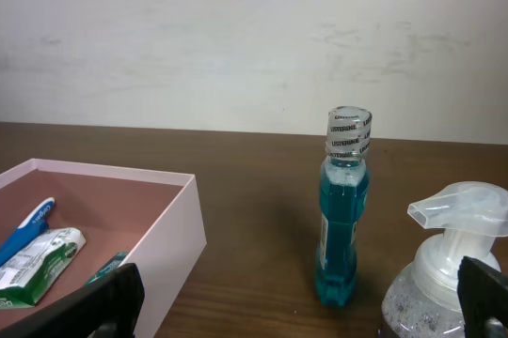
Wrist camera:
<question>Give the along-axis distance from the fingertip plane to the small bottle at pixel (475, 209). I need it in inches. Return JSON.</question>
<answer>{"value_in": 1.8}</answer>
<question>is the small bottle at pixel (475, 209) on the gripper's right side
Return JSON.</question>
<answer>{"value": true}</answer>
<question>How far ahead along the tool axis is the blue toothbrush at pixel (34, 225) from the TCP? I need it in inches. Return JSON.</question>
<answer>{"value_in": 7.8}</answer>
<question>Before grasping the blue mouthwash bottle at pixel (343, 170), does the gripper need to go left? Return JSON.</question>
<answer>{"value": false}</answer>
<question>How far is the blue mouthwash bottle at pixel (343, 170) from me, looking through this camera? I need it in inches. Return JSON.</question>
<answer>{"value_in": 8.5}</answer>
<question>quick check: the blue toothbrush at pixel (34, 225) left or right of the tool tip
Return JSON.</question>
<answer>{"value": "left"}</answer>
